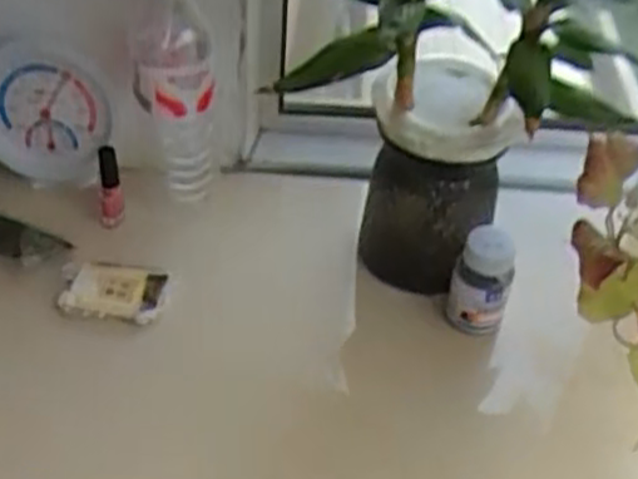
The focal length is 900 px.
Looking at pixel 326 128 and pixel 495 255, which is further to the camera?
pixel 326 128

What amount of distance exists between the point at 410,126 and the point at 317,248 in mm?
231

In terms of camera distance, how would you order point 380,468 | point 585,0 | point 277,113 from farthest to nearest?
point 380,468
point 277,113
point 585,0

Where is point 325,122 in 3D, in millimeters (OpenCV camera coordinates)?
(6, -110, 840)

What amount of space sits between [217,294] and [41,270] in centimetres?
17.9

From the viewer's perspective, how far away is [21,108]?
0.780 metres

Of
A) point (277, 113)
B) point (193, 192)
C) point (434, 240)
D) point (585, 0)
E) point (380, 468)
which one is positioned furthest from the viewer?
point (380, 468)

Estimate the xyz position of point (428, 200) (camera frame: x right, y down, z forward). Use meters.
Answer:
(0.082, -0.030, 0.681)

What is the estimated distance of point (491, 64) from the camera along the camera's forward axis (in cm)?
70.0

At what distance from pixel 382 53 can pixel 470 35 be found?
0.075m

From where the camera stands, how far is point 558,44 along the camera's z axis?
0.624 meters

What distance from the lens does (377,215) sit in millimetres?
715

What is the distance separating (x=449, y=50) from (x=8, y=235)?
38.0 centimetres

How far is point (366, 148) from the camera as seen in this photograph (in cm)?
86.1

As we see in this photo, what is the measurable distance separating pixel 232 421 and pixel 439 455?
229 millimetres

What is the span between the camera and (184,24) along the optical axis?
0.713 meters

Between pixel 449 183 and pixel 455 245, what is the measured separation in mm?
56

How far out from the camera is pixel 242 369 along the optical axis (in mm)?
857

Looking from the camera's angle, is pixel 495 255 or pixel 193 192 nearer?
pixel 495 255

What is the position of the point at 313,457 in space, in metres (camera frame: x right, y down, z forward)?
(-0.005, 0.226, 0.931)

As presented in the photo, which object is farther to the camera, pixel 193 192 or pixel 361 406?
pixel 361 406

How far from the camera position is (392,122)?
63.8 cm

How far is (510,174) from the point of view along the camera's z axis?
82.1 cm
